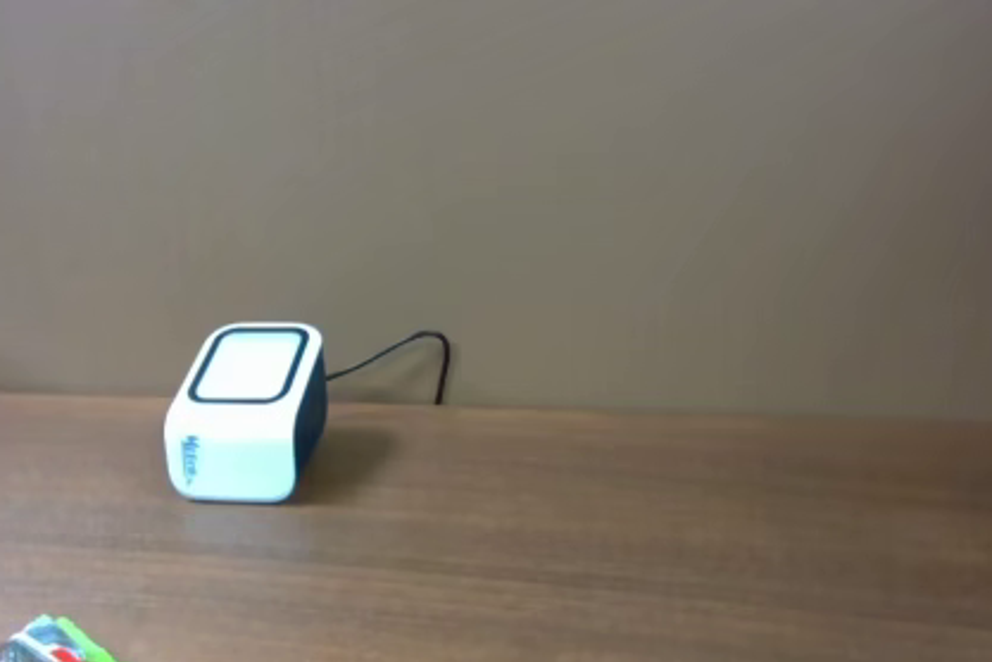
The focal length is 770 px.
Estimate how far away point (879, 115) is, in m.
0.50
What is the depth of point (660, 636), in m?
0.38
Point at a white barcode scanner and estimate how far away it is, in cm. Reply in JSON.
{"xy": [248, 413], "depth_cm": 49.7}
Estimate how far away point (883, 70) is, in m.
0.49
